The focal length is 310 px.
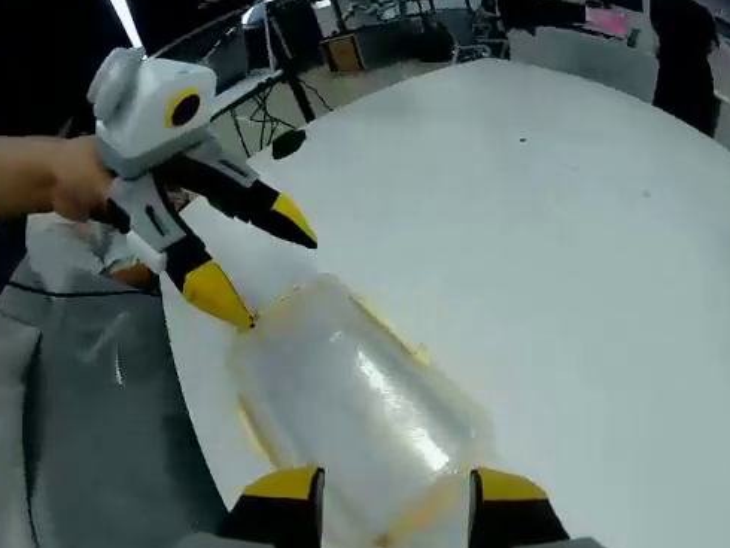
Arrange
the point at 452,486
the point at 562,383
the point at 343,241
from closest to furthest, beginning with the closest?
the point at 452,486
the point at 562,383
the point at 343,241

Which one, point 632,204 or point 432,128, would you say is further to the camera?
point 432,128

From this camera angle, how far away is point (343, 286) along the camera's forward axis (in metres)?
0.32

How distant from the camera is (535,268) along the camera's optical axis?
270mm

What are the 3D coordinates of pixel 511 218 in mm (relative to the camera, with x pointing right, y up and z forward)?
(161, 67, 321)

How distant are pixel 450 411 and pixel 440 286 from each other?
120mm

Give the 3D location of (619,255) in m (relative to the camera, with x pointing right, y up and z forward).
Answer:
(0.263, 0.030, 0.250)

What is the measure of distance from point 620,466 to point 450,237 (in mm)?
272

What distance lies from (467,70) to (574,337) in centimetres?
86.2

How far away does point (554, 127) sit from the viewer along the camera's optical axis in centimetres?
43.9

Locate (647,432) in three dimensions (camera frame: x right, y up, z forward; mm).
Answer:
(216, -114, 143)

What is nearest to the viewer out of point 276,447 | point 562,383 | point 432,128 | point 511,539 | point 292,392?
point 511,539

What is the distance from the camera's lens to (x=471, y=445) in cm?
18.7

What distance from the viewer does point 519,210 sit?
0.33 m

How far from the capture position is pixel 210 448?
0.24 m

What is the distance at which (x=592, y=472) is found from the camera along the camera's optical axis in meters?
0.14

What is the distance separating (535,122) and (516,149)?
12.6 centimetres

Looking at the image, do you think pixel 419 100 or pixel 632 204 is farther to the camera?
pixel 419 100

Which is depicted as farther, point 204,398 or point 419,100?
point 419,100

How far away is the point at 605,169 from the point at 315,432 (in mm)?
496

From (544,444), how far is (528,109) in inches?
23.37

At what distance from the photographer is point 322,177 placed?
0.48 metres

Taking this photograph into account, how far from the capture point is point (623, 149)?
36.5cm
